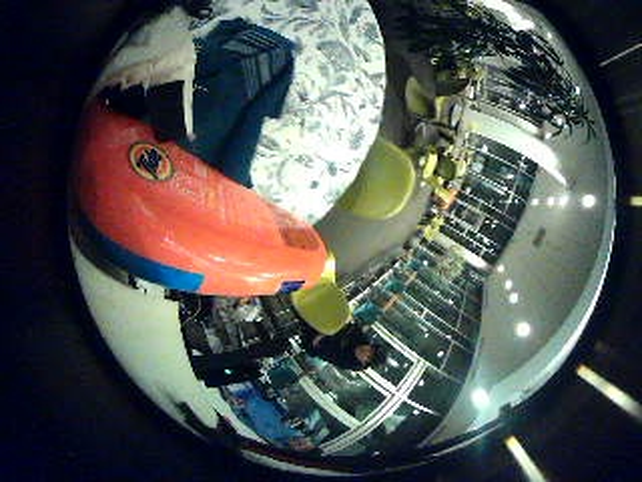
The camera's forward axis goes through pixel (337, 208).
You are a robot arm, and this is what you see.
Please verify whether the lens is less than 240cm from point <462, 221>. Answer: no
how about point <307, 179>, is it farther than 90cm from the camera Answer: no
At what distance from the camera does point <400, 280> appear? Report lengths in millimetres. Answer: 3444mm
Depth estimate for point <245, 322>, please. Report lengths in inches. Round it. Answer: 42in
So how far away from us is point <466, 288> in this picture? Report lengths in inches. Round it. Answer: 131in
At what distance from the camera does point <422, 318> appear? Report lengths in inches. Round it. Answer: 123in
